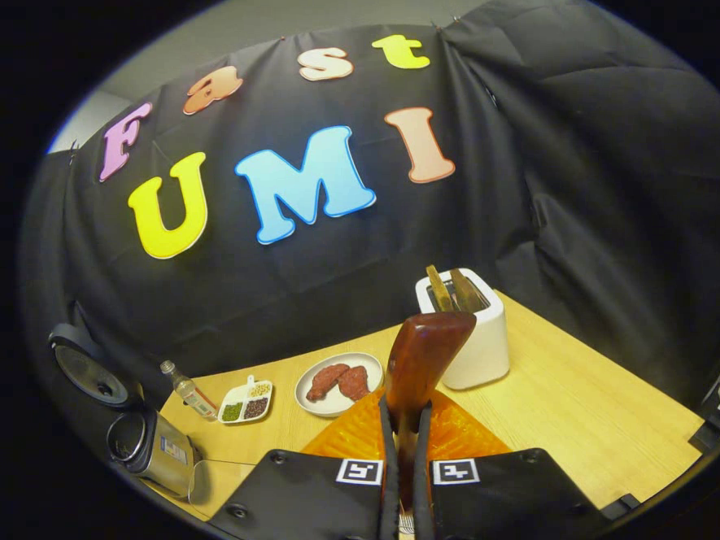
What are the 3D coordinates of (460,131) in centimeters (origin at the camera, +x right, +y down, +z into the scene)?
(32.1, -55.0, 74.0)

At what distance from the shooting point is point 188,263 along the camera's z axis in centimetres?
70.6

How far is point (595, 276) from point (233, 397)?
44.53 inches

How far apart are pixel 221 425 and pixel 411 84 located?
130.4 cm

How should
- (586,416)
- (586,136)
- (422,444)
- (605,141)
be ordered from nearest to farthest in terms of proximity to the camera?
(422,444)
(586,416)
(605,141)
(586,136)

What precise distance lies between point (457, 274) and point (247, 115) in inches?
33.14

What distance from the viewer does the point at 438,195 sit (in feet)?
2.580

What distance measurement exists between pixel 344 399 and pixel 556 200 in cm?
88.2

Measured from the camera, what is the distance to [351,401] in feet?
1.511

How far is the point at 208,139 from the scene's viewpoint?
0.649 metres

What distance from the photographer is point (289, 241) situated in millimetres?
772

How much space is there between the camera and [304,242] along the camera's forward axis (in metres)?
0.777

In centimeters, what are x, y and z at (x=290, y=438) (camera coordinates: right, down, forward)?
(-15.4, 36.4, 39.9)

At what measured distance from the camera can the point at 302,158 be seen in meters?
0.727

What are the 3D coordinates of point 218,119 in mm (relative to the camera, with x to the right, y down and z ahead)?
(-509, -566, 641)

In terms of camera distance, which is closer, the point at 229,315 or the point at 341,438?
the point at 341,438

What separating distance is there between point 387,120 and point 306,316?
761mm

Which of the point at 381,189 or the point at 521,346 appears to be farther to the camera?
the point at 381,189

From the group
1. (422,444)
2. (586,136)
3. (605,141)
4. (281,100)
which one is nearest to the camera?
(422,444)

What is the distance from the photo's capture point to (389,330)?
0.700 m

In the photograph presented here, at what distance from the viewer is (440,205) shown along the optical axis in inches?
31.28

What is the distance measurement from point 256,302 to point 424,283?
538 mm

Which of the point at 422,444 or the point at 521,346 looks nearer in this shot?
the point at 422,444
